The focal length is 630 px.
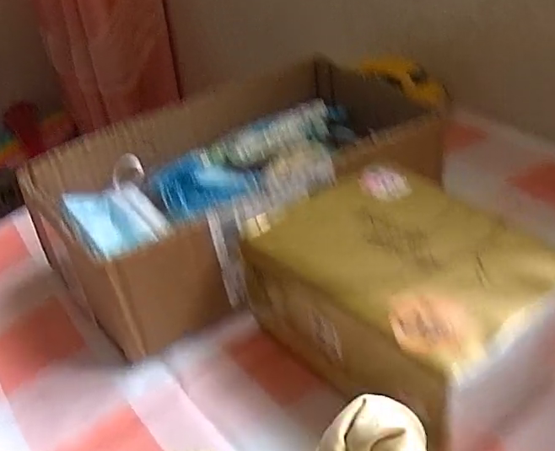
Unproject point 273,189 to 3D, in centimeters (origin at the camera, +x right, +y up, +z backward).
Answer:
(-0.2, 1.8, -31.1)

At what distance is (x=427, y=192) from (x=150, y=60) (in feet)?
2.328

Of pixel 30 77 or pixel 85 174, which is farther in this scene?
pixel 30 77

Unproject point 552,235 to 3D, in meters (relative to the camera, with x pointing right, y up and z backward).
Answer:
(0.165, -0.003, -0.354)

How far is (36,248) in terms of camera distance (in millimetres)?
423

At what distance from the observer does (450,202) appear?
0.947ft

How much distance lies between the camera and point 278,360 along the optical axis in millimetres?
302

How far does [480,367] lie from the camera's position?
0.684 feet

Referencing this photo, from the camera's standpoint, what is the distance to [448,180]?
42.1cm

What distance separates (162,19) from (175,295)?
0.708 metres

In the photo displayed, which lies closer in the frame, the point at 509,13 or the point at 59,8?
the point at 509,13

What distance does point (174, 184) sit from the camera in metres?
0.364

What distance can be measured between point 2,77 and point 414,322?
1158 millimetres

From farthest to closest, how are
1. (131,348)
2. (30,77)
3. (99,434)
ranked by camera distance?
(30,77)
(131,348)
(99,434)

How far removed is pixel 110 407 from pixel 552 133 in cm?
37.4

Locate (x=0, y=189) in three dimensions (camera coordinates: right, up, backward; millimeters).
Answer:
(-472, 76, -999)

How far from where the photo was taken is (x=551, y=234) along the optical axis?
1.161ft

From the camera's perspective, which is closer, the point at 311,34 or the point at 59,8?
the point at 311,34

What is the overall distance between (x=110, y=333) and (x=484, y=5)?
369 mm

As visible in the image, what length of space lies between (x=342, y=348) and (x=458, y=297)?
53 millimetres

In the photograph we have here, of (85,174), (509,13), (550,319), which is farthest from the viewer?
(509,13)

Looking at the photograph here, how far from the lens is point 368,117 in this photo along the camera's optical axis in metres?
0.428

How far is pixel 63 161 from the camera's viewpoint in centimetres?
37.8
